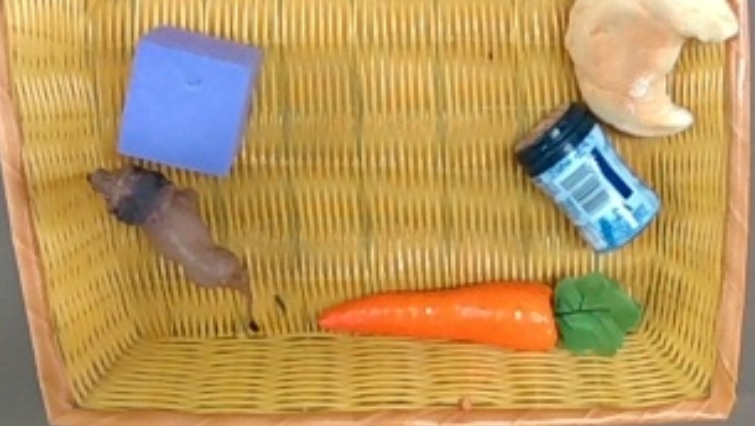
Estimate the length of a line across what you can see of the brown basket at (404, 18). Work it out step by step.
Physical size ≈ 39.0 cm
Edges: (3, 172), (746, 157)
Apparent size = √((746 - 3)² + (172 - 157)²) = 743 px
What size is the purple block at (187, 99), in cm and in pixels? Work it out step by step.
Physical size ≈ 6.9 cm
Edges: (173, 164), (202, 36)
Apparent size = √((202 - 173)² + (164 - 36)²) = 131 px
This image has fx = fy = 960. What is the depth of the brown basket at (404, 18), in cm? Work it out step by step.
Depth = focal length · physical size / apparent size = 960 · 39.0 / 743 = 50.4 cm
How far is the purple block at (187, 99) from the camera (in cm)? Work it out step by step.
Depth = focal length · physical size / apparent size = 960 · 6.9 / 131 = 50.6 cm
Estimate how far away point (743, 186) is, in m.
0.513
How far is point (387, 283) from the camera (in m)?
0.584
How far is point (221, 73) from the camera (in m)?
0.490
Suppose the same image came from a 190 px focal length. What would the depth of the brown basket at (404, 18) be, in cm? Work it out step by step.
Depth = focal length · physical size / apparent size = 190 · 39.0 / 743 = 10.0 cm
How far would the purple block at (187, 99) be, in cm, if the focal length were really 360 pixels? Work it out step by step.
Depth = focal length · physical size / apparent size = 360 · 6.9 / 131 = 19.0 cm
